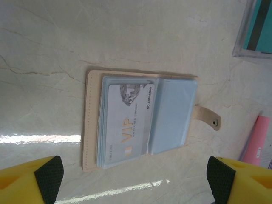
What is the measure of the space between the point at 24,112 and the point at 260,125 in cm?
46.9

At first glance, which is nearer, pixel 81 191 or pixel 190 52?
pixel 81 191

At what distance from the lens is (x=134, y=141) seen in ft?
0.620

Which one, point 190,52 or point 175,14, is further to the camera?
point 190,52

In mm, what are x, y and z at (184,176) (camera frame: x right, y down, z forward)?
(91, 130, 293)

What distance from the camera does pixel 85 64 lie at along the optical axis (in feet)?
0.476

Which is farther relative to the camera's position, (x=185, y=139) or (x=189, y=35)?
(x=185, y=139)

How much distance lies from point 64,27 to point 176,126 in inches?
6.67

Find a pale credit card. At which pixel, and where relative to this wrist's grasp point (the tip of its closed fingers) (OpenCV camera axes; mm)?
(127, 127), offset (-7, -8, 85)

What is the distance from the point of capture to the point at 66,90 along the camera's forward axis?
143 mm

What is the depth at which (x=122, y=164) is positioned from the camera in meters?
0.203

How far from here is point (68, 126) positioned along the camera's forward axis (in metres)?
0.153

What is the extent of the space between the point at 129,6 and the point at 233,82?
0.770 ft

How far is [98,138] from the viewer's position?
0.167 metres

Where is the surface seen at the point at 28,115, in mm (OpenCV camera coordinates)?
(-84, 11, 132)

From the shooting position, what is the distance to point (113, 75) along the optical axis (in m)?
0.160

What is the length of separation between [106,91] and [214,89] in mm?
190

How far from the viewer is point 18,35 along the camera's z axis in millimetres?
115
